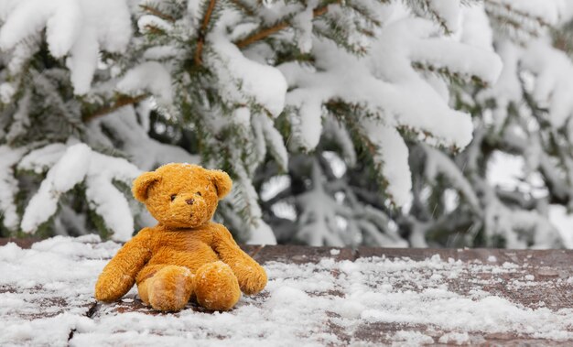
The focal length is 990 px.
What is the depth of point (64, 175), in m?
1.586
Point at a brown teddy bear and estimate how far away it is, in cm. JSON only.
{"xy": [181, 246], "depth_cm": 117.1}
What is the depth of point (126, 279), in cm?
114.4
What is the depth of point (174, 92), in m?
1.643
